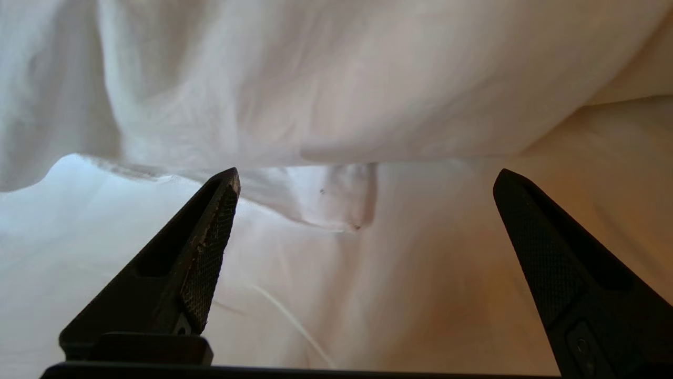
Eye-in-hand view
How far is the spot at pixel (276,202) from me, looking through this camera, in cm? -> It's roughly 18.1 centimeters from the lens.
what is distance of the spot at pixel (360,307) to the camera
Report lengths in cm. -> Roughly 14.5 centimeters from the viewpoint.
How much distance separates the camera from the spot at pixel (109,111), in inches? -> Roughly 6.3 inches from the viewpoint.
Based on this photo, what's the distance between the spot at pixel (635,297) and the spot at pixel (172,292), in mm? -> They're about 95 millimeters apart.
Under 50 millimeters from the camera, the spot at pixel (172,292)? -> no
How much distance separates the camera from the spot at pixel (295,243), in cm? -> 17.0 centimeters or so.
